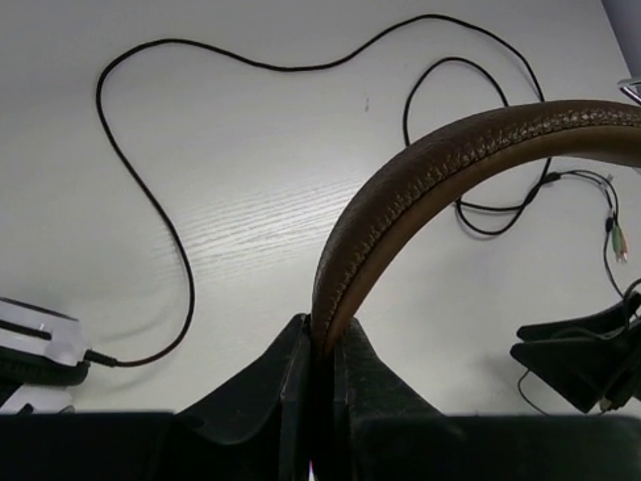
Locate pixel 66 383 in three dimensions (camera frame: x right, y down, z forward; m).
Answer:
(-0.191, 0.108, 0.389)

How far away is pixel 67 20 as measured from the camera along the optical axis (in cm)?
52.4

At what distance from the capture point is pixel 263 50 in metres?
0.581

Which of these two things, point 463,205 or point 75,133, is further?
point 463,205

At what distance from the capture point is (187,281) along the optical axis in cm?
49.7

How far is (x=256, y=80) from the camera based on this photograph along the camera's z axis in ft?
1.869

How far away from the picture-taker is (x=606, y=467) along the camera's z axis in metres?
0.030

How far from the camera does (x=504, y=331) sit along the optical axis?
1.937 feet

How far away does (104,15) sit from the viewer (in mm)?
536

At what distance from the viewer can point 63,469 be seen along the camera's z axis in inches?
1.27

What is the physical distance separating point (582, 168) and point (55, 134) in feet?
2.069

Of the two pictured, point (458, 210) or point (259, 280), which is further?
point (458, 210)

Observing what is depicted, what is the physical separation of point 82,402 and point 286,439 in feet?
1.434

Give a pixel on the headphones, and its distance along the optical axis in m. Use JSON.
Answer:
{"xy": [474, 150], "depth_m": 0.111}

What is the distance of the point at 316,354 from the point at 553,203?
2.040ft

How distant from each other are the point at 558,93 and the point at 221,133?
0.467 metres

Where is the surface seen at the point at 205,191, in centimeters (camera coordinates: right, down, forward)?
(-11.4, -4.9, 52.4)

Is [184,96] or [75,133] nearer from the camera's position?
[75,133]
